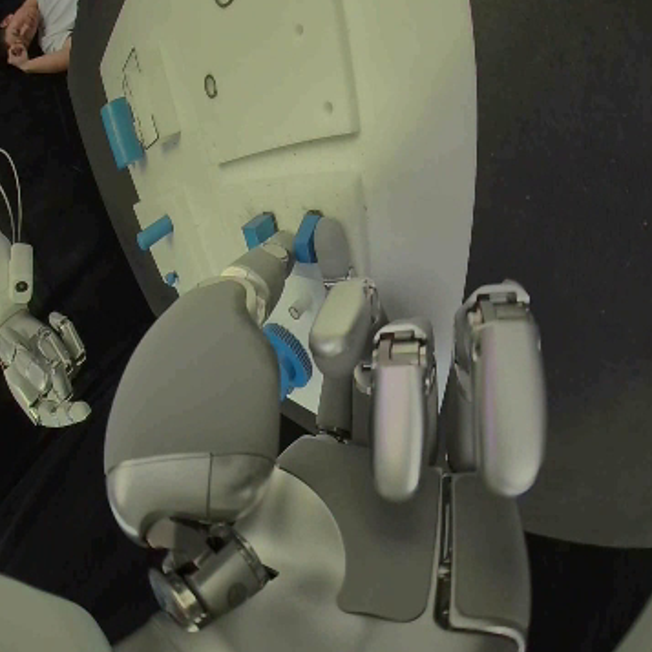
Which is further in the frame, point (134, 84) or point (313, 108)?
point (134, 84)

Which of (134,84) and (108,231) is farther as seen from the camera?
(108,231)

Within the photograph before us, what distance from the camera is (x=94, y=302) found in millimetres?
827

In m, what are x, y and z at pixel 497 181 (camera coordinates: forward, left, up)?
(0.082, -0.072, 0.046)

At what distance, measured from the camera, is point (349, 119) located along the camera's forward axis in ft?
0.300

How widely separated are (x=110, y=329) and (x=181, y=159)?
1.178 meters

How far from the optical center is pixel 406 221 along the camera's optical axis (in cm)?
11.2

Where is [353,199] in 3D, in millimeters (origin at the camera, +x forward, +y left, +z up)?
(115, -14, 49)

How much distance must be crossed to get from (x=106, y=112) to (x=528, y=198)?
0.343 metres

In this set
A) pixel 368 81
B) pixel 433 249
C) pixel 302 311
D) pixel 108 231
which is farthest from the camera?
pixel 108 231

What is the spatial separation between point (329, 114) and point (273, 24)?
47 mm

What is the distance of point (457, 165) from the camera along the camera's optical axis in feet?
0.284

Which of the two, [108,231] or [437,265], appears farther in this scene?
[108,231]

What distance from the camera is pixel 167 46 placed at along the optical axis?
0.367 ft

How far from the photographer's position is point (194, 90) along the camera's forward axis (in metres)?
0.119

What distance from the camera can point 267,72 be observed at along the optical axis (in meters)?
0.093

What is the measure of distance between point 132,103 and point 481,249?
0.999 ft

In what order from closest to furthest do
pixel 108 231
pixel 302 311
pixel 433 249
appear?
1. pixel 433 249
2. pixel 302 311
3. pixel 108 231

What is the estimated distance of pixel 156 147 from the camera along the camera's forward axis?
0.185 meters

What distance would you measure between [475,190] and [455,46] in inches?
1.89

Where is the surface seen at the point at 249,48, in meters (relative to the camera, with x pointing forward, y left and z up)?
(0.089, 0.037, 0.111)

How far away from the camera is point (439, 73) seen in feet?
0.228

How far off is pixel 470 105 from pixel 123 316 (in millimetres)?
1368
